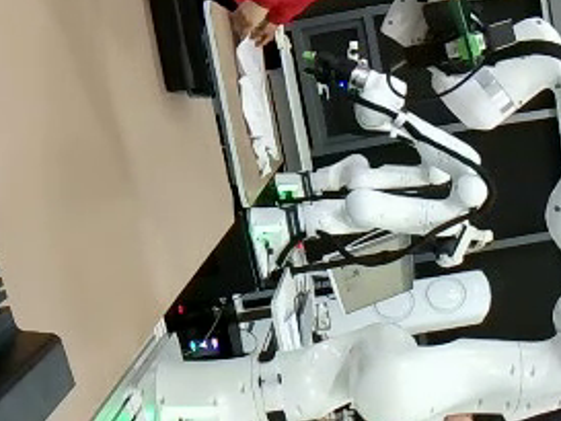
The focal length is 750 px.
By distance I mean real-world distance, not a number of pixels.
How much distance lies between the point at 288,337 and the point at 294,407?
1.270 metres

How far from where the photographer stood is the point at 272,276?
237.9cm

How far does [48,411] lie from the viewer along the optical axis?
0.332 m

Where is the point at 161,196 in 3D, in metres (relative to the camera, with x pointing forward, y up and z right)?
(0.789, 0.016, -0.127)

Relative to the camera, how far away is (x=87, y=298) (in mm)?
534

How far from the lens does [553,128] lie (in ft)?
16.217

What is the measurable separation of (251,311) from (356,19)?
3.174 metres

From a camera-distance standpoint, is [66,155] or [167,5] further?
[167,5]

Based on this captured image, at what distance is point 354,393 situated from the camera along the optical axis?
3.356 ft

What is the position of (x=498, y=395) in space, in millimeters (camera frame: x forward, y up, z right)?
(998, -260, 307)

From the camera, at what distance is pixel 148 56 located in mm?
834

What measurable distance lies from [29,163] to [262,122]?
231.0 centimetres

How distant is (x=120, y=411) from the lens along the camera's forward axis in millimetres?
922

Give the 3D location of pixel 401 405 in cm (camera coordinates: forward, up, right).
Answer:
(99.5, -26.9, 16.6)

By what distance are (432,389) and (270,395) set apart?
0.763 feet

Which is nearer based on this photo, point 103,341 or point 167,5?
point 103,341

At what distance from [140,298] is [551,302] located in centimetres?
509.0

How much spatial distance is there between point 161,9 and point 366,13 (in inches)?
168.38

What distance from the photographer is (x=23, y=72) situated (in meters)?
0.486

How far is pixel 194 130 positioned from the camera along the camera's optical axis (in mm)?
1015
